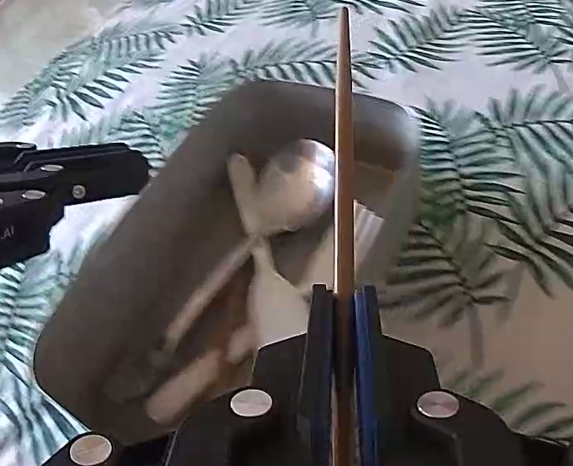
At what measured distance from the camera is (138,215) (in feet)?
0.85

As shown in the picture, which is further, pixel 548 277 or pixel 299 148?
pixel 299 148

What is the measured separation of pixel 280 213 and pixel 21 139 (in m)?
0.29

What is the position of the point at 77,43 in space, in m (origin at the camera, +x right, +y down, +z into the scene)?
(-0.235, -0.200, 0.508)

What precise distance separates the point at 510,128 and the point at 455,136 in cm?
3.7

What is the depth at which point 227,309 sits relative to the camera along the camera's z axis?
10.38 inches

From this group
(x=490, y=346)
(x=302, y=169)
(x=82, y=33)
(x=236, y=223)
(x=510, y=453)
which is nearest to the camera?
(x=510, y=453)

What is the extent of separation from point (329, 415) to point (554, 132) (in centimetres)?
27.7

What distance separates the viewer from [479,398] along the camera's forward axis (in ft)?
0.69

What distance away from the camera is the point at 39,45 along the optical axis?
21.24 inches

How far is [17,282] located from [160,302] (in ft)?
0.38

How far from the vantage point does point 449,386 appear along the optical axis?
0.713 feet

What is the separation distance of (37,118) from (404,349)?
439mm

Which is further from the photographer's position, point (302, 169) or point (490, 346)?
point (302, 169)

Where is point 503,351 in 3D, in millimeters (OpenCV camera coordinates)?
(99, 57, 220)

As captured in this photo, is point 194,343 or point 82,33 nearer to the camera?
point 194,343

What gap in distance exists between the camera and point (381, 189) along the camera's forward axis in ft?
0.93

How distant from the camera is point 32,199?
143 mm

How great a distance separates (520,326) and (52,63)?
50.5cm

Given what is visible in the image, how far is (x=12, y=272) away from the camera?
1.050 feet

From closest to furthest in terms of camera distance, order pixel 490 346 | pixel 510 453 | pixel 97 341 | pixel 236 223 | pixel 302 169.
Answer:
pixel 510 453
pixel 490 346
pixel 97 341
pixel 302 169
pixel 236 223

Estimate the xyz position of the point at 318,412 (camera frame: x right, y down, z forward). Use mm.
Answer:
(5, 30, 83)

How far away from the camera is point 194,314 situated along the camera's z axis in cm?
26.8
